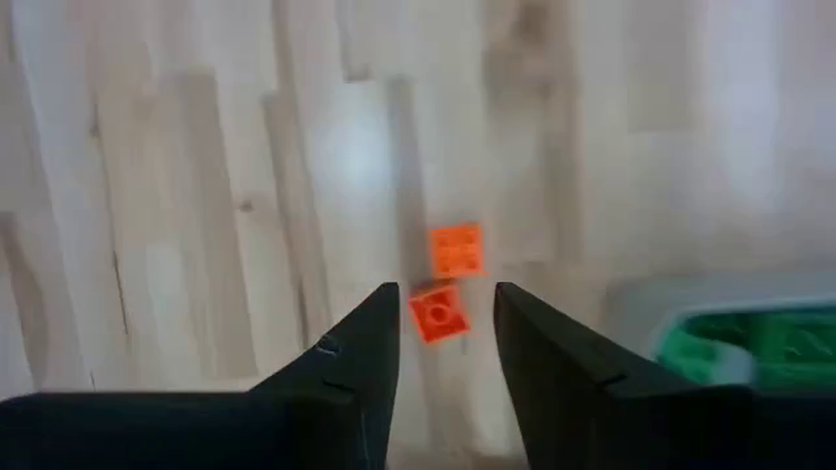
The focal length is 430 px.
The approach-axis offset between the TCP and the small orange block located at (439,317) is 138 mm.
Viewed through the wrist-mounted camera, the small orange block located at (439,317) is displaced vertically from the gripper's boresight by 90 mm down.
